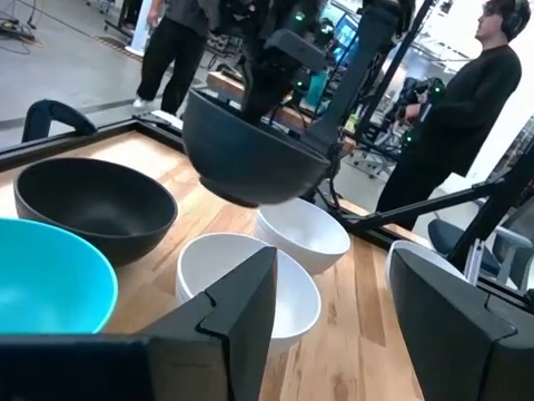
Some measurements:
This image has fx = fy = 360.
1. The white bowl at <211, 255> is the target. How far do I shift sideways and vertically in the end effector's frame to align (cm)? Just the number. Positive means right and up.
[-12, -14]
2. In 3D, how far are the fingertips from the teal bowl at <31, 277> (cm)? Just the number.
31
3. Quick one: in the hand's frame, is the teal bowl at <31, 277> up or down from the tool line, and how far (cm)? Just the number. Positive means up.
-11
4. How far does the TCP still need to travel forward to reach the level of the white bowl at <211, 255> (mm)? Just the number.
266
